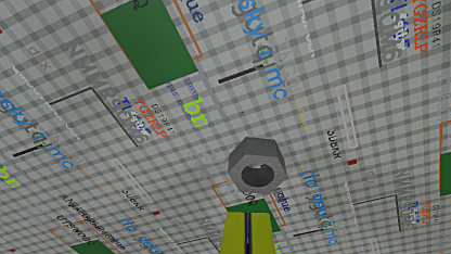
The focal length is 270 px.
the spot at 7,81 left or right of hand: left
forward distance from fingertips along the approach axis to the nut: 6.2 centimeters
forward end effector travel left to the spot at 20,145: 7.0 centimeters
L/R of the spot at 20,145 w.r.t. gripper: left
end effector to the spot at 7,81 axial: 7.1 centimeters
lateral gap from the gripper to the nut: right by 0.7 centimeters
